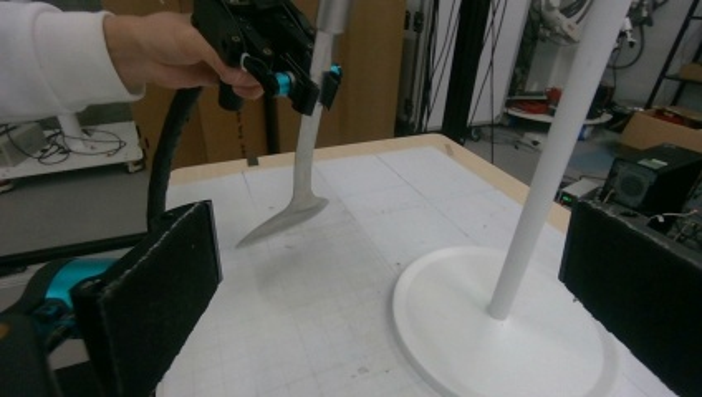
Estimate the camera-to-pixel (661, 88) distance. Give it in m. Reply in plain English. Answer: Roughly 2.86 m from the viewpoint.
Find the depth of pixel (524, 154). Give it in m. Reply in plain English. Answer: Somewhere near 2.45 m.
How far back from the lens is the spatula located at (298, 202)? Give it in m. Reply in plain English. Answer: Its depth is about 0.31 m.
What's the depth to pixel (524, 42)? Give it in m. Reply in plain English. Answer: It's 2.78 m away.
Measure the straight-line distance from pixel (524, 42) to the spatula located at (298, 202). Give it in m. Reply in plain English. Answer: Best guess: 3.08 m.
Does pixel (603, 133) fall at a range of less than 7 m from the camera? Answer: yes
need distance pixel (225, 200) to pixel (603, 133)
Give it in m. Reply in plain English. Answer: Close to 3.25 m.
